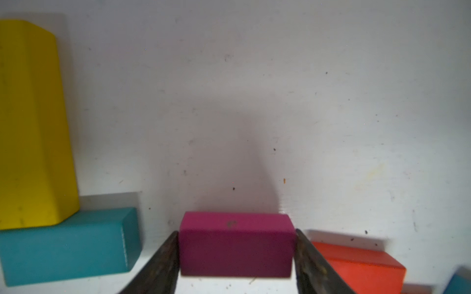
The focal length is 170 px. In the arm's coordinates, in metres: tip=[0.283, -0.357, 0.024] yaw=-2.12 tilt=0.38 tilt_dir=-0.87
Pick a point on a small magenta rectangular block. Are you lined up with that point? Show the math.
Small magenta rectangular block: at (235, 255)
Spot straight below the gripper: (234, 237)
Gap right in the picture ≈ -0.001 m
Gap up in the picture ≈ 0.000 m
Picture right, in the arm's axes = (cos(yaw), sin(yaw)) = (cos(-2.12), sin(-2.12)) = (-0.522, -0.853)
Picture up, in the arm's axes = (-sin(yaw), cos(yaw)) = (0.853, -0.522)
Move = gap right × picture right + gap up × picture up = -0.001 × (-0.522, -0.853) + 0.000 × (0.853, -0.522) = (0.001, 0.001) m
Goal = tip + move = (0.283, -0.357) + (0.001, 0.001) = (0.284, -0.356) m
Distance to move = √(0.001² + 0.001²) = 0.001 m
Lined up (within 0.02 m)? 0.001 < 0.02, so yes
